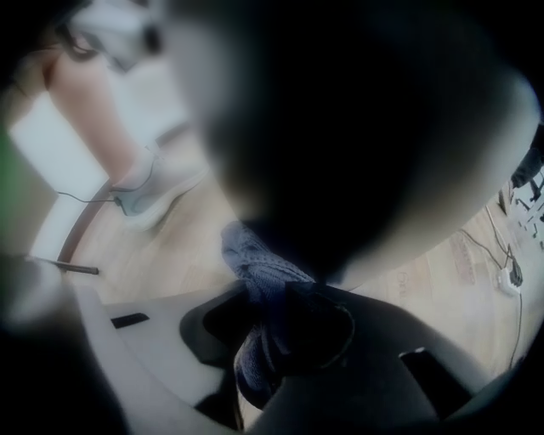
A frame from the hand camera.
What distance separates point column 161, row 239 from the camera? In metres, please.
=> 0.228
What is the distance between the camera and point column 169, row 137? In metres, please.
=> 0.859
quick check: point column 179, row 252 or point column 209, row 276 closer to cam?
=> point column 209, row 276
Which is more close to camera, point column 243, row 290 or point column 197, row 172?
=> point column 243, row 290
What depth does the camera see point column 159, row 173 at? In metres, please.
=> 0.213
